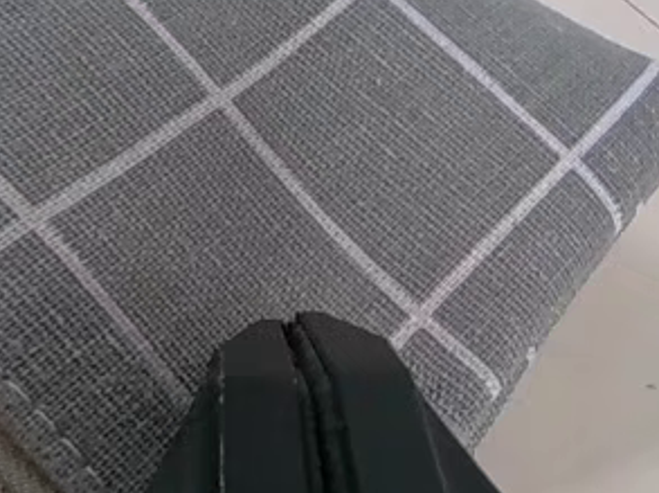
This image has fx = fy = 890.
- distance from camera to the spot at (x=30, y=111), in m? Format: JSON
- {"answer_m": 0.103}
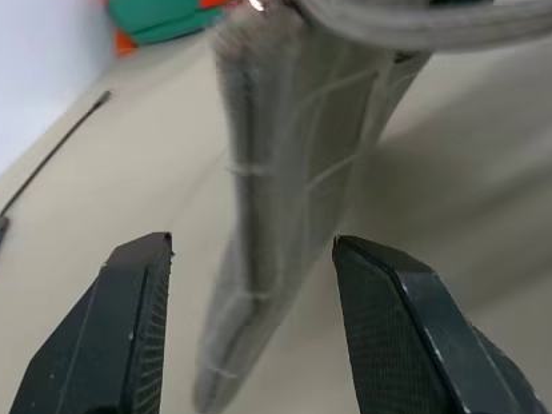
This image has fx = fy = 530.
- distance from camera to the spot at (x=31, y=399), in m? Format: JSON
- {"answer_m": 0.057}
